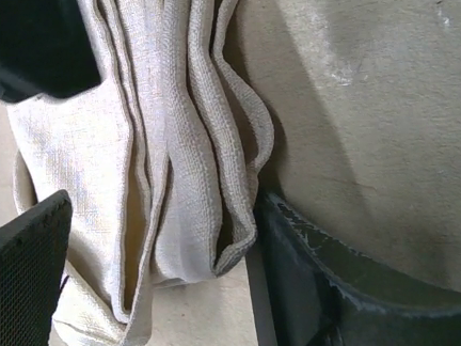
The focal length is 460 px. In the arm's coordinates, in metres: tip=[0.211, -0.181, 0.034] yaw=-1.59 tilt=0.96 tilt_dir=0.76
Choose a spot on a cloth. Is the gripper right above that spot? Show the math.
Cloth: at (134, 145)
Spot straight below the gripper: (170, 195)
Gap right in the picture ≈ -0.027 m
Gap up in the picture ≈ 0.009 m
Picture right, in the arm's axes = (cos(yaw), sin(yaw)) = (cos(-1.59), sin(-1.59)) = (-0.019, -1.000)
Picture up, in the arm's axes = (-sin(yaw), cos(yaw)) = (1.000, -0.019)
Move = gap right * picture right + gap up * picture up = -0.027 * (-0.019, -1.000) + 0.009 * (1.000, -0.019) = (0.010, 0.027) m
Goal = tip + move = (0.211, -0.181) + (0.010, 0.027) = (0.221, -0.154) m
Distance to move = sqrt(0.010^2 + 0.027^2) = 0.029 m
Lined up (within 0.02 m)? 0.029 >= 0.02, so no
